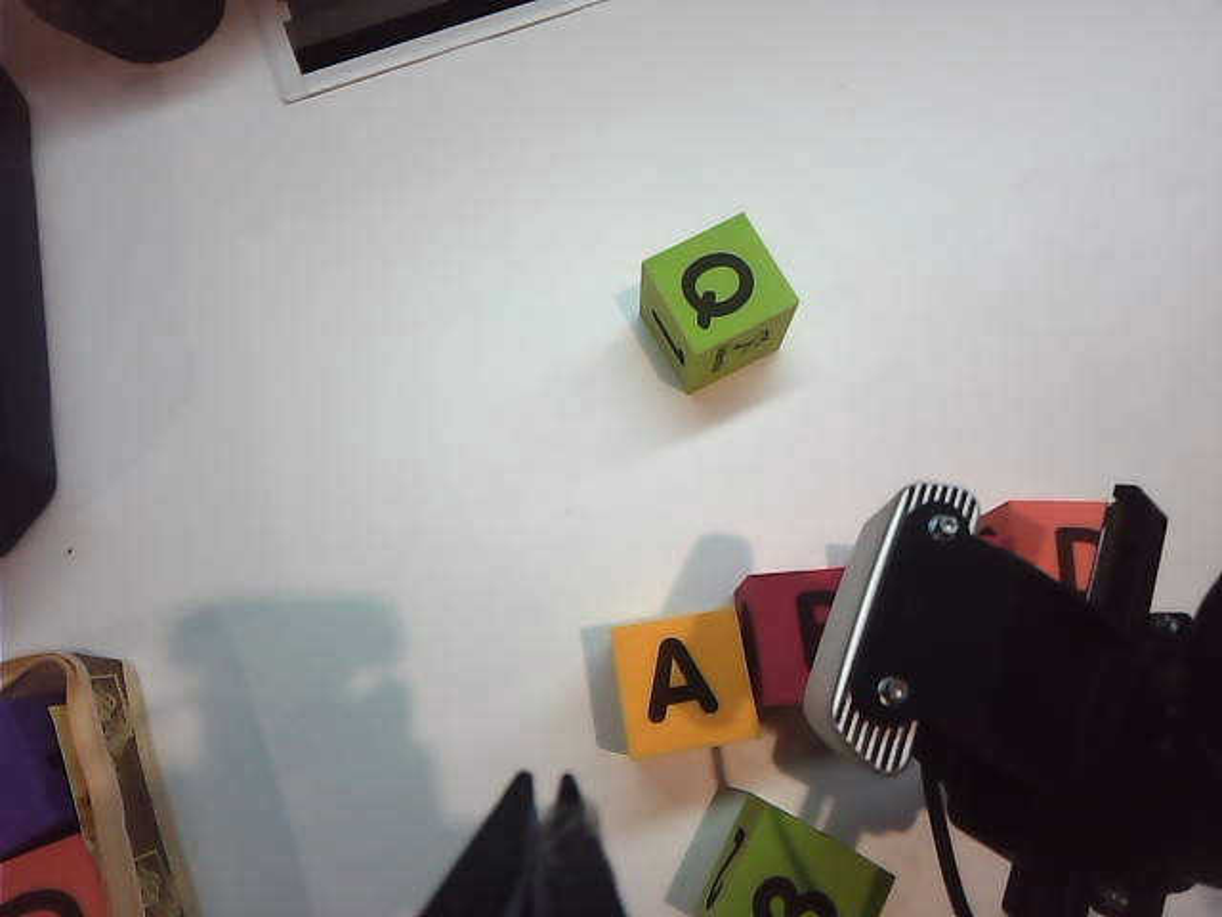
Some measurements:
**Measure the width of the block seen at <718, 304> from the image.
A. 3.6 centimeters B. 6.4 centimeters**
B

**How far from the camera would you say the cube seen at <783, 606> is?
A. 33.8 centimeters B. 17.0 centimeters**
A

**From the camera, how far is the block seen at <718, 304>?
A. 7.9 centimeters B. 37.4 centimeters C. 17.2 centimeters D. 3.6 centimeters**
B

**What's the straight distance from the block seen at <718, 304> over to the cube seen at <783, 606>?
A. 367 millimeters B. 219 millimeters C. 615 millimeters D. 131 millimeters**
D

